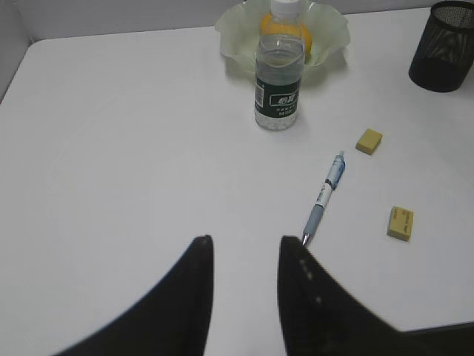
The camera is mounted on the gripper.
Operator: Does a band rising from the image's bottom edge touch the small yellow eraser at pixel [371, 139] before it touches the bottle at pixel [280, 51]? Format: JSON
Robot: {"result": "yes"}
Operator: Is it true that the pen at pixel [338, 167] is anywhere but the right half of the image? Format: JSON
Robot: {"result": "no"}
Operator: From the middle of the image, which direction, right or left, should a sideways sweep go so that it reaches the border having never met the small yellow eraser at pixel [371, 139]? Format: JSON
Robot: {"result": "left"}
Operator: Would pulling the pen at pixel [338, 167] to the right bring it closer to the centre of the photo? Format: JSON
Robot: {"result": "no"}
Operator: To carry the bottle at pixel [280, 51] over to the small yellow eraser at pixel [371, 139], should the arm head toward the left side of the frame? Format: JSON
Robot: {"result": "no"}
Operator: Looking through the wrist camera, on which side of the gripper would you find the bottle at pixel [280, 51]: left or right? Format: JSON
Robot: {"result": "right"}
